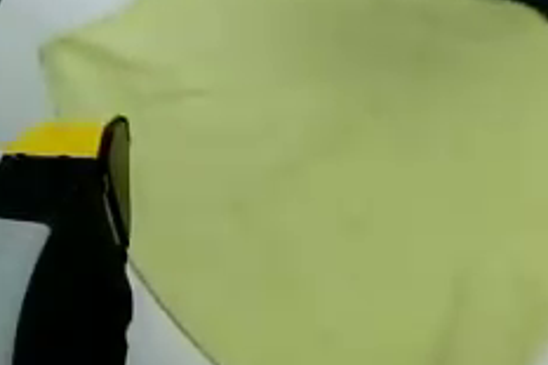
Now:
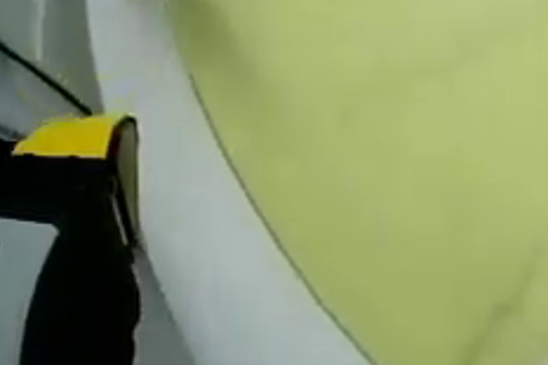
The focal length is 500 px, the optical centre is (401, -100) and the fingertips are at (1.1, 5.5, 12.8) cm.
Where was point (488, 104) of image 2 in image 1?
[379, 174]
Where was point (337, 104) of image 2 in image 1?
[230, 196]
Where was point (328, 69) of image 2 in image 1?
[217, 164]
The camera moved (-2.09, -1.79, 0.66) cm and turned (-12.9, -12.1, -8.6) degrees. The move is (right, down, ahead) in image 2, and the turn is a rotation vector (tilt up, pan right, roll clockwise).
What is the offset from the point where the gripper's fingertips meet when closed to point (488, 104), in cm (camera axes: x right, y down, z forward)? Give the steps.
Same point in image 1: (379, 174)
Lens distortion: too large to triangulate
Depth ~ 21.2 cm
Right of the camera ~ 3.9 cm
Down from the camera ~ 9.3 cm
Offset = (right, down, depth) - fingertips = (3.9, 9.3, 21.2) - (1.1, 5.5, 12.8) = (2.8, 3.8, 8.4) cm
Would the fingertips close on that exact spot? no
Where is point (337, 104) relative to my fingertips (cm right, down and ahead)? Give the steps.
Same point in image 1: (230, 196)
Lens distortion: too large to triangulate
Depth ~ 22.5 cm
Right of the camera ~ -3.1 cm
Down from the camera ~ 9.8 cm
Offset = (right, down, depth) - fingertips = (-3.1, 9.8, 22.5) - (1.1, 5.5, 12.8) = (-4.2, 4.3, 9.7) cm
Would the fingertips close on that exact spot? no
